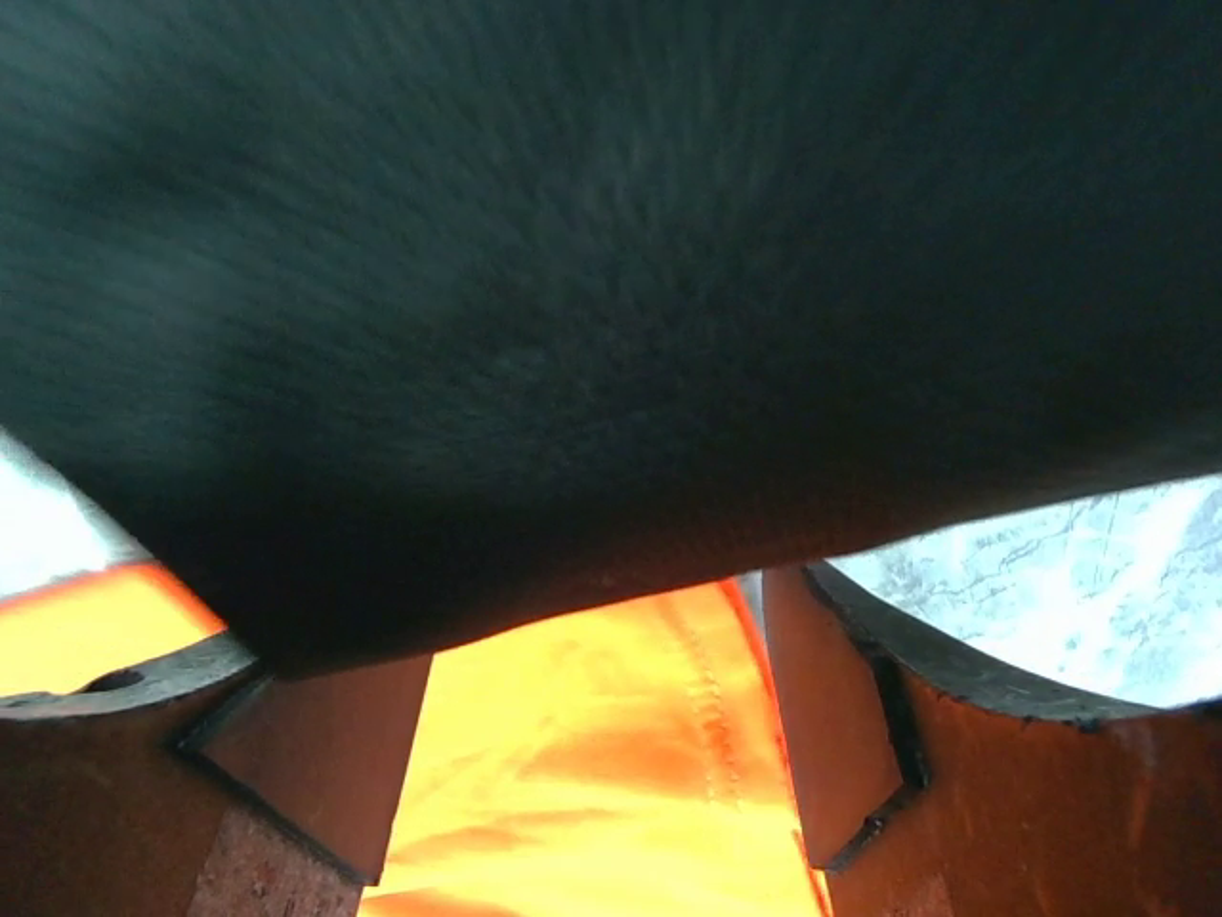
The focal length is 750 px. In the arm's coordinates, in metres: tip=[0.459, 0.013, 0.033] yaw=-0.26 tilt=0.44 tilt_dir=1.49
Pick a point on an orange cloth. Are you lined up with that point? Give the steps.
Orange cloth: pixel (596, 774)
Where the gripper would land: (611, 501)
Error right in the image ≈ -0.004 m
Error up in the image ≈ -0.075 m
Image right, in the arm's axes = (cos(yaw), sin(yaw)) = (cos(-0.26), sin(-0.26)) = (0.966, -0.257)
Image up, in the arm's axes = (-sin(yaw), cos(yaw)) = (0.257, 0.966)
Move = error right * image right + error up * image up = -0.004 * (0.966, -0.257) + (-0.075) * (0.257, 0.966) = (-0.023, -0.071) m
Goal = tip + move = (0.459, 0.013) + (-0.023, -0.071) = (0.436, -0.058) m
Distance to move = sqrt((-0.023)^2 + (-0.071)^2) = 0.075 m
Lined up (within 0.02 m)? 0.075 >= 0.02, so no
